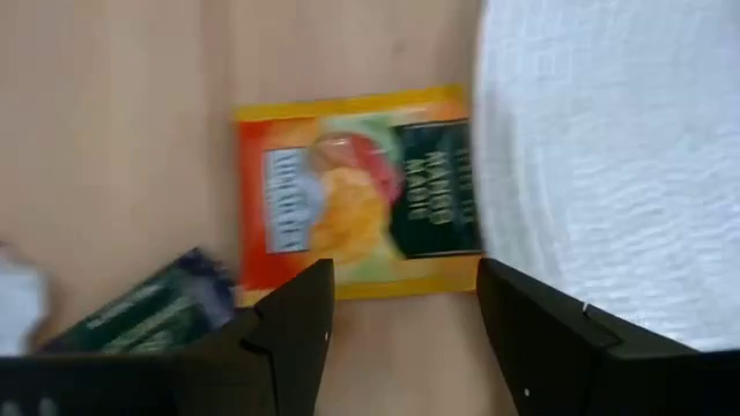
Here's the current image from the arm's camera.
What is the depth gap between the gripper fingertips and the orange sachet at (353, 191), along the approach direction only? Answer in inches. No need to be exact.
1 inch
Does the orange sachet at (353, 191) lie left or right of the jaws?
left
